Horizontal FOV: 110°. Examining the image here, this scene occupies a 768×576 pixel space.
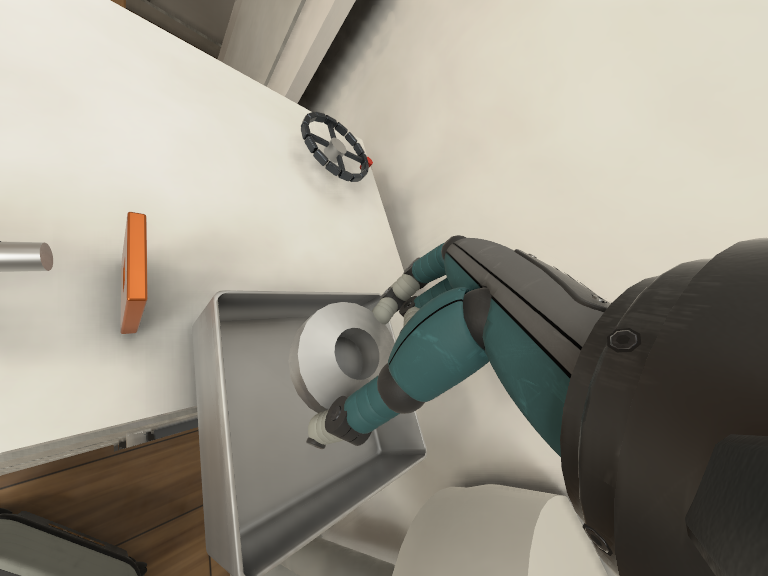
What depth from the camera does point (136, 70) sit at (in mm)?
376

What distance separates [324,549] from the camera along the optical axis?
2.699 ft

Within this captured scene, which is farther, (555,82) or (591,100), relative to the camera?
(555,82)

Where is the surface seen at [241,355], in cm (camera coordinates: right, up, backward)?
(-16.7, -7.9, -31.9)

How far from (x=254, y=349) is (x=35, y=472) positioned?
0.987 m

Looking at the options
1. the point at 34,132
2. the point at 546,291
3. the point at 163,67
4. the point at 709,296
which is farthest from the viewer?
the point at 163,67

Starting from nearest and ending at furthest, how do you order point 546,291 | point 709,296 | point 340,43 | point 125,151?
point 709,296 < point 546,291 < point 125,151 < point 340,43

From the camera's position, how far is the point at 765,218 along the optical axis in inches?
14.41

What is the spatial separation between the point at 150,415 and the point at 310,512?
176mm

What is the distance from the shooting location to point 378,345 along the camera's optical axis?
5.51 inches

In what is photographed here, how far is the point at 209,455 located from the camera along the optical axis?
237mm

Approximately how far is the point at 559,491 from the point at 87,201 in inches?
33.00

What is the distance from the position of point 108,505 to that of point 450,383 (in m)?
1.256

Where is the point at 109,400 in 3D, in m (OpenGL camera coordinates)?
(-0.240, -0.098, -0.237)

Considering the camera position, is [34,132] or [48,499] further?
[48,499]

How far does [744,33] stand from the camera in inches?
15.04

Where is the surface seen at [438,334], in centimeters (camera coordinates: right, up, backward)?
(1.6, -1.3, -7.8)

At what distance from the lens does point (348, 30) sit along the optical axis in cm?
102.6

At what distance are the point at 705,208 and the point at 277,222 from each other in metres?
0.649

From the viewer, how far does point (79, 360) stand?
23.5 cm

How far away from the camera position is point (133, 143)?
13.21 inches

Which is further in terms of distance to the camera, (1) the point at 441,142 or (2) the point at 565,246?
(1) the point at 441,142

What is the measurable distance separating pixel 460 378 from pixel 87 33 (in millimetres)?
604
